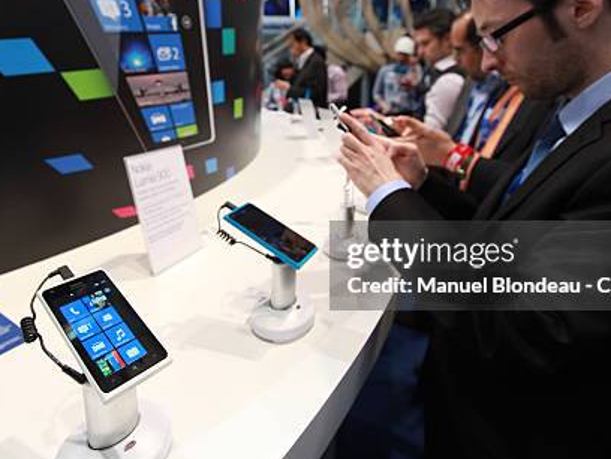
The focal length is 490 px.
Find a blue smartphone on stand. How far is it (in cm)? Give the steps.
Location: (273, 234)
Edges: (232, 210), (309, 258)
Apparent size = sqrt((309 - 232)^2 + (258 - 210)^2) = 91 px
Physical size: about 11.1 cm
Depth = focal length * physical size / apparent size = 490 * 11.1 / 91 = 59.8 cm
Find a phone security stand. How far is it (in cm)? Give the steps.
Location: (282, 309)
Edges: (277, 342), (288, 266)
Apparent size = sqrt((288 - 277)^2 + (342 - 266)^2) = 77 px
Physical size: about 9.7 cm
Depth = focal length * physical size / apparent size = 490 * 9.7 / 77 = 61.7 cm
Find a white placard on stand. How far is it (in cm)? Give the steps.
Location: (163, 206)
Edges: (154, 150), (175, 263)
Apparent size = sqrt((175 - 154)^2 + (263 - 150)^2) = 115 px
Physical size: about 17.5 cm
Depth = focal length * physical size / apparent size = 490 * 17.5 / 115 = 74.6 cm
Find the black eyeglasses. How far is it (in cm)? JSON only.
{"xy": [521, 18], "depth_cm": 61.7}
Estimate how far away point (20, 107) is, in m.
0.73
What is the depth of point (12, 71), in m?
0.71
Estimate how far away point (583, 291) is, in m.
0.48
